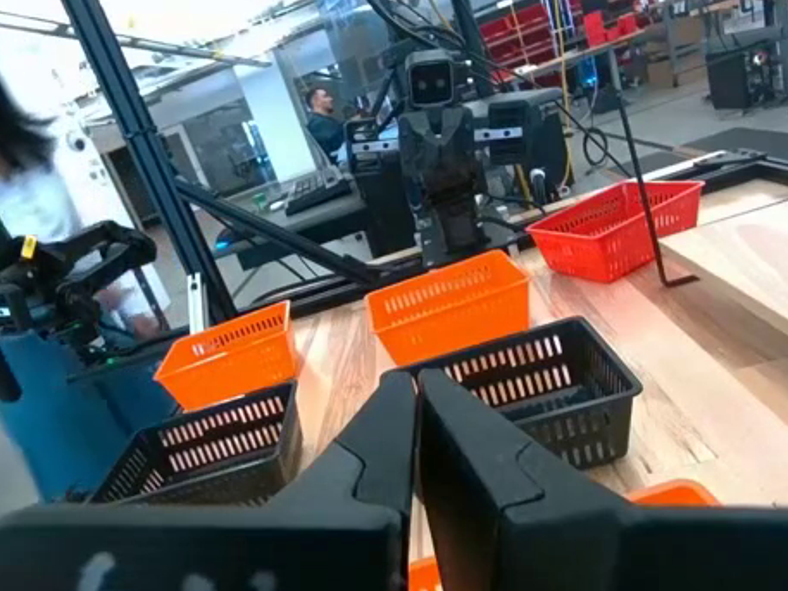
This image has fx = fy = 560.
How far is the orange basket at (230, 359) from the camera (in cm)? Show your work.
True size: about 15.8 cm
Edges: (160, 382), (293, 338)
Size in pixels = sqrt((293 - 160)^2 + (382 - 338)^2) = 140 px
Depth = focal length * true size / size in pixels = 560 * 15.8 / 140 = 63.2 cm
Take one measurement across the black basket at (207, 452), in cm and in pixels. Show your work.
True size: about 16.6 cm
Edges: (88, 500), (300, 434)
Size in pixels = sqrt((300 - 88)^2 + (500 - 434)^2) = 222 px
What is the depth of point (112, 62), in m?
0.716
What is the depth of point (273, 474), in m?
0.401
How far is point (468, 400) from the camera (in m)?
0.089
